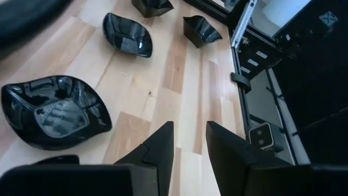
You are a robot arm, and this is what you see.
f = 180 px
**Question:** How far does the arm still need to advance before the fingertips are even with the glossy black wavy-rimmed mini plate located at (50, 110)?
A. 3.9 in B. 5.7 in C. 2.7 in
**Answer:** C. 2.7 in

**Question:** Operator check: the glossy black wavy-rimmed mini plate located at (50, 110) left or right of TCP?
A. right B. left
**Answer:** B. left

